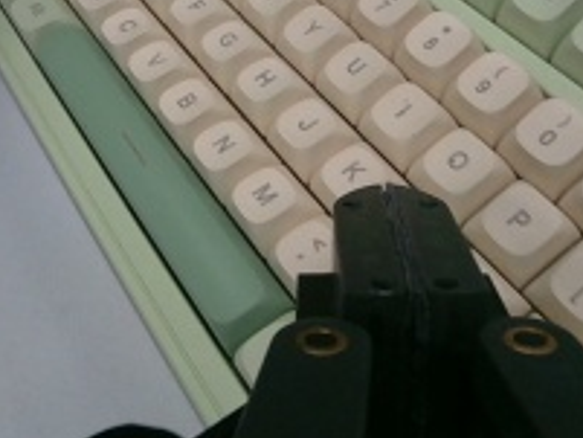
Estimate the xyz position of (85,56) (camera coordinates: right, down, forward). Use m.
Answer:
(-0.059, -0.047, 0.185)

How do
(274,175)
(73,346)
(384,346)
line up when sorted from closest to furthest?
(384,346), (274,175), (73,346)

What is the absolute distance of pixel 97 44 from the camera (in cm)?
18.9

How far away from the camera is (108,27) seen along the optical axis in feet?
0.610

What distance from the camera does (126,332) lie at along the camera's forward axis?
0.560 feet

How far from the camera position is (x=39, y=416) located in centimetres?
16.5

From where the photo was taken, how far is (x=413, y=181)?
0.473 ft

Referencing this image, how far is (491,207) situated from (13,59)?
153 millimetres

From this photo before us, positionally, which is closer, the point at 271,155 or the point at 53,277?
the point at 271,155

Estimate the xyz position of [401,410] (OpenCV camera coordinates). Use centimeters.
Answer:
(1.3, 2.2, 7.3)

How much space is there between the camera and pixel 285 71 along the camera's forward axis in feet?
0.535

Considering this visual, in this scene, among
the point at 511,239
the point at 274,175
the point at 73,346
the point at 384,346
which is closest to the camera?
the point at 384,346

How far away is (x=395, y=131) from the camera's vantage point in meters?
0.146

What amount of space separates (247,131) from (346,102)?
0.026 metres

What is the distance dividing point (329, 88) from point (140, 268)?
0.210 ft

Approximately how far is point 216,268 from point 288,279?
1.7 cm

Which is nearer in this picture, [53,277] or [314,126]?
[314,126]

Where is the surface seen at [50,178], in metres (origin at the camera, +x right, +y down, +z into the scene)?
(-0.075, -0.013, 0.202)

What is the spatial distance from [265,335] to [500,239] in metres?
0.052

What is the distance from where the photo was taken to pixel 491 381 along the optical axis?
6.2 cm

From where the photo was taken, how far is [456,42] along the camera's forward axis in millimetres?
149

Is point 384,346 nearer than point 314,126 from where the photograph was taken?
Yes

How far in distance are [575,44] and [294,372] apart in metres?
0.115
